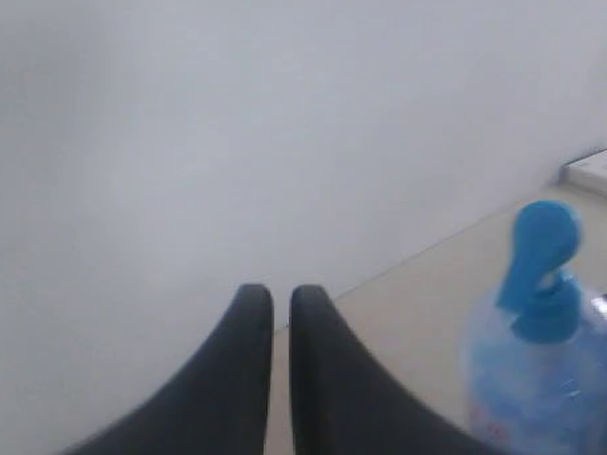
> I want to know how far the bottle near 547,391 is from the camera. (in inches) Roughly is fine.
Its depth is about 14 in.
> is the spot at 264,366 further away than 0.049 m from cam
yes
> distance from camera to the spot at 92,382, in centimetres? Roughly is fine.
Close to 50 cm.
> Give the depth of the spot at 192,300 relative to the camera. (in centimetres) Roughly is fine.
Estimated at 53 cm.
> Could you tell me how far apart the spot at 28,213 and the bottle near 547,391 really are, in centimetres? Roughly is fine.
I'd say 33 cm.
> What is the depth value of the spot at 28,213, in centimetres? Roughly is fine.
Looks like 42 cm.
